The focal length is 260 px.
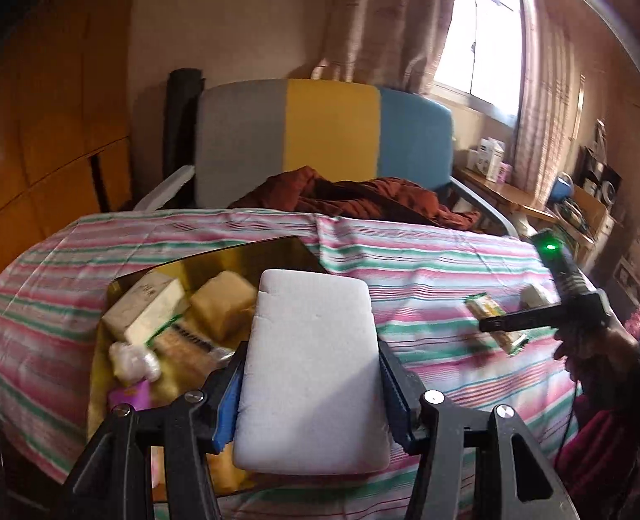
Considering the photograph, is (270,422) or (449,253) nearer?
(270,422)

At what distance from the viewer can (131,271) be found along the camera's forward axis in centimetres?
35.6

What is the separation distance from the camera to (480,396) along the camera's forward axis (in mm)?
221

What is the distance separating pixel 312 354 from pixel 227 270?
10.80 inches

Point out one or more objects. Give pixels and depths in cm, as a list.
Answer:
- cream pack (145, 308): 23.2 cm
- dark box (218, 262): 33.2 cm
- striped tablecloth (423, 254): 46.5 cm
- big white foam block (312, 362): 9.8 cm
- tan block (222, 306): 27.0 cm

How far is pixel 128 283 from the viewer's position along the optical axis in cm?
27.4

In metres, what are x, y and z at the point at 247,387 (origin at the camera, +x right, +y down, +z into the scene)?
(-0.027, 0.048, 0.086)

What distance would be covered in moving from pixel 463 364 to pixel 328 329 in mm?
248

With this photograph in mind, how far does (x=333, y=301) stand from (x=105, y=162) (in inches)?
51.22

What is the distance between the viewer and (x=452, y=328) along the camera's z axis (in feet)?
1.03

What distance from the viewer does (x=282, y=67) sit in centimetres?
99.0

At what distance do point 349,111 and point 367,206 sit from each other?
541 mm

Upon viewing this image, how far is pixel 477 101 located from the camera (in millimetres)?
1147

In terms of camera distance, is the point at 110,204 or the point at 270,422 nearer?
the point at 270,422

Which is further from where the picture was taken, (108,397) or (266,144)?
(266,144)

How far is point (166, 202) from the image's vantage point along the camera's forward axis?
28.83 inches

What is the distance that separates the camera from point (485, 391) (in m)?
0.23

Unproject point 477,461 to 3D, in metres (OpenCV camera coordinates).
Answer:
(0.054, 0.065, 0.053)
